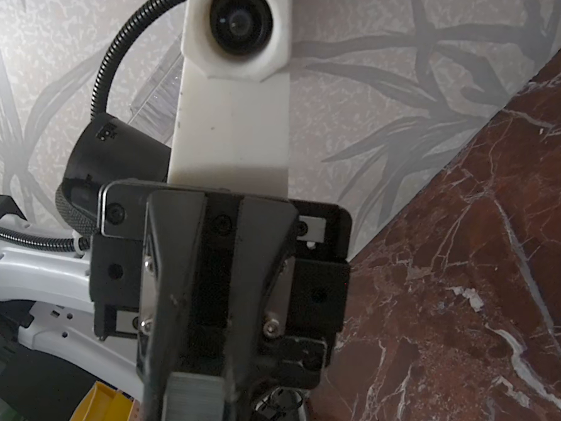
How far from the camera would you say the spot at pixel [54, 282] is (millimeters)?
310mm
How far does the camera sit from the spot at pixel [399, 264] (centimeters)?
59cm
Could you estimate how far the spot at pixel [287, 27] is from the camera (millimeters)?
135mm
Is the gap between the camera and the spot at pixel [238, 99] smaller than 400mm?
yep
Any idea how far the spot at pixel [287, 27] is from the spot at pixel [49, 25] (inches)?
25in
